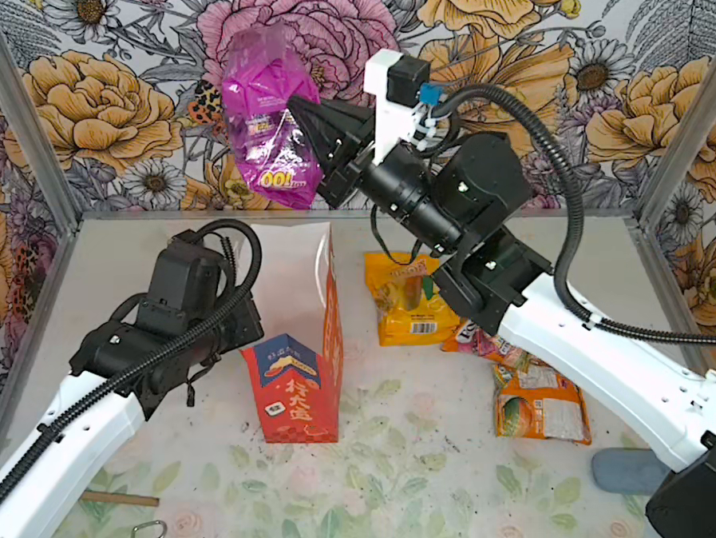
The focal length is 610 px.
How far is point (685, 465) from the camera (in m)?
0.464
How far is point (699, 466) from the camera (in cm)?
43.6
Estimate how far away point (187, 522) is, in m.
0.852
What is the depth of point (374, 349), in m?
1.041
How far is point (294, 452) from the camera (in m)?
0.923
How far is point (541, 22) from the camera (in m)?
0.971
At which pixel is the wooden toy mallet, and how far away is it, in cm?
(90, 496), 87.4 cm
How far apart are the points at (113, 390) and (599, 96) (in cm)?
95.8
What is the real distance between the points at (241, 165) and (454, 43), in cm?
56.4
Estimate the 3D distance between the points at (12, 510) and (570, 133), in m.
1.056
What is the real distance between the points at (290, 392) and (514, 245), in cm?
39.9
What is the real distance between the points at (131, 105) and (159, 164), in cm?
13.4
